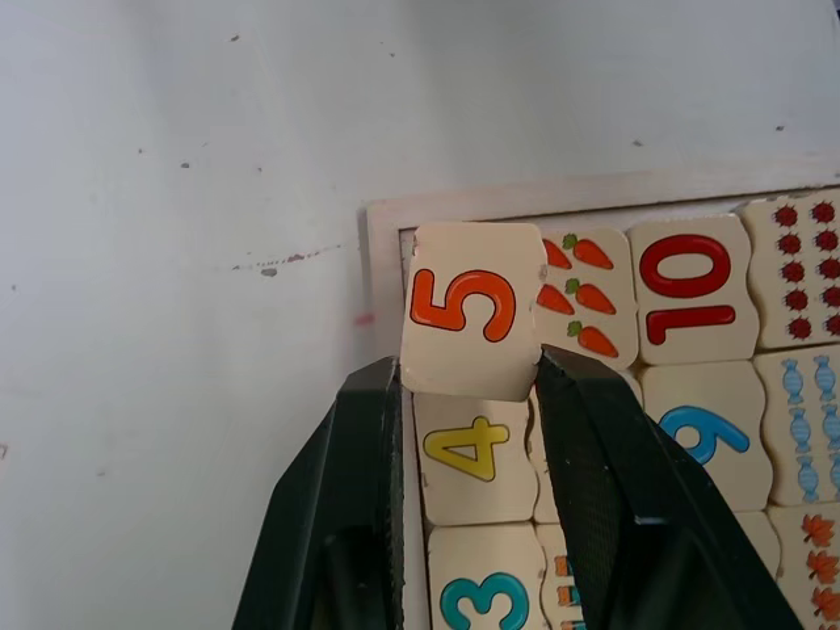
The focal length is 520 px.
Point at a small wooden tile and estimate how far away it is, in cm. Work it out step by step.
Location: (488, 567)
Endpoints: (429, 576), (542, 576)
Span in the image = 542 - 429 = 113 px
Physical span ~ 2.7 cm
Depth = focal length * physical span / span in the image = 520 * 2.7 / 113 = 12.4 cm
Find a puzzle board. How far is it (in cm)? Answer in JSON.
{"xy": [601, 252], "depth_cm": 12.7}
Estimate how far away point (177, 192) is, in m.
0.141
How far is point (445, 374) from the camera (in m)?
0.099
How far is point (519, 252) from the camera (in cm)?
10.1
